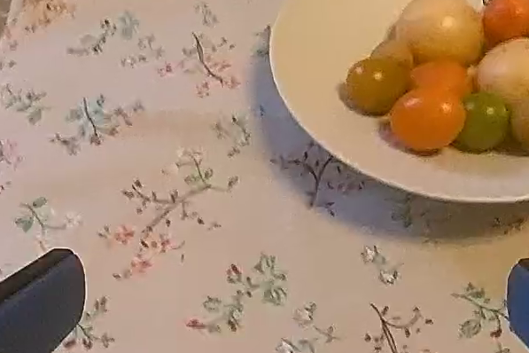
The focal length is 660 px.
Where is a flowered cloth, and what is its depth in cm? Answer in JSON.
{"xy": [269, 291], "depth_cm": 30.3}
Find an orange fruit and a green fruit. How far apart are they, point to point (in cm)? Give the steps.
Orange fruit: at (427, 119), depth ≈ 30.8 cm
Green fruit: at (486, 114), depth ≈ 31.8 cm
Gap across the image ≈ 3.2 cm
Depth gap = 31.8 − 30.8 = 1.0 cm
Distance = √(gap across the image² + depth gap²) = √(3.2² + 1.0²) = 3.4 cm
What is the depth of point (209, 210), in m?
0.334
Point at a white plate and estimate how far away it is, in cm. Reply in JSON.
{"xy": [348, 3], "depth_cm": 39.3}
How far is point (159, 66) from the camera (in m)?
0.401
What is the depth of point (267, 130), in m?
0.363
